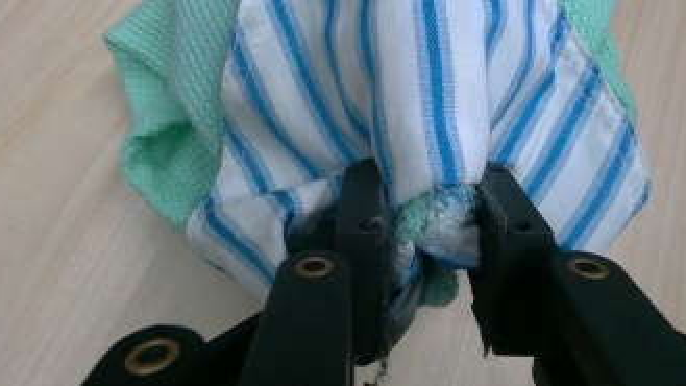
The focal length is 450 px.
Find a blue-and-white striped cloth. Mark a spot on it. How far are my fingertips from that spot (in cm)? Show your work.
Where the fingertips would meet: at (422, 197), depth ≈ 11.4 cm
Blue-and-white striped cloth: at (409, 61), depth ≈ 8.8 cm
Forward = object depth − fingertip depth = 8.8 − 11.4 = -2.6 cm
Right of the fingertips ≈ -0.5 cm
Down from the fingertips ≈ -2.8 cm
Distance = √(forward² + right² + down²) = √((-2.6)² + (-0.5)² + (-2.8)²) = 3.9 cm
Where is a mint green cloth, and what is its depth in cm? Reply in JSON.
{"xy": [169, 40], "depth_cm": 13.9}
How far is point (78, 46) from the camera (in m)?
0.169
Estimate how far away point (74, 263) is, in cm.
14.5
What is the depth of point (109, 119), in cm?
16.2
